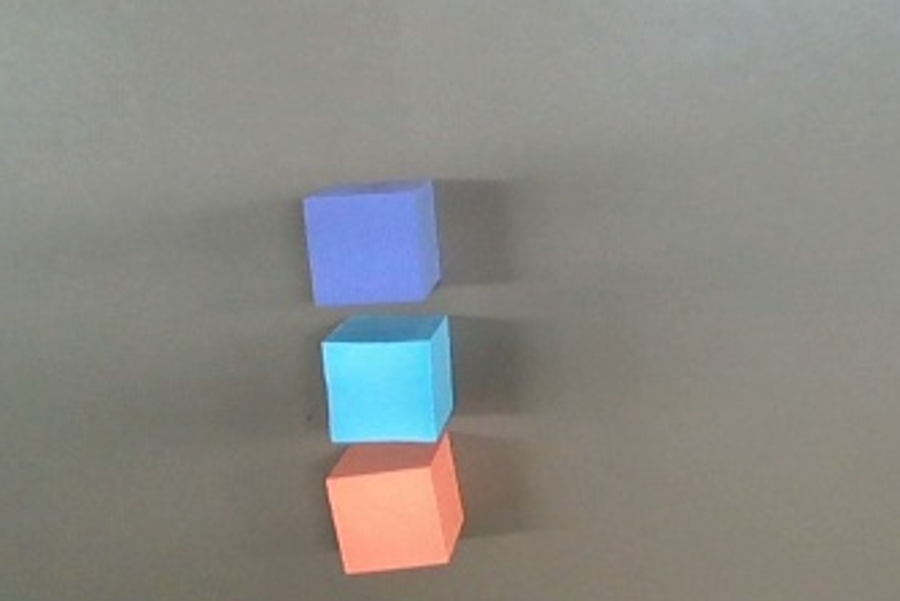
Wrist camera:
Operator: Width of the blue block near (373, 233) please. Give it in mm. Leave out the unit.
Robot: 68
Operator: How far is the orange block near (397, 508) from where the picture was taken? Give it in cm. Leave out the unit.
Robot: 59.8
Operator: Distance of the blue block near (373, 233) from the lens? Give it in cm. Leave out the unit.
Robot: 55.0
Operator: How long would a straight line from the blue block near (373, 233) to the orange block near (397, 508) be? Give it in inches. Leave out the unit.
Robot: 6.4
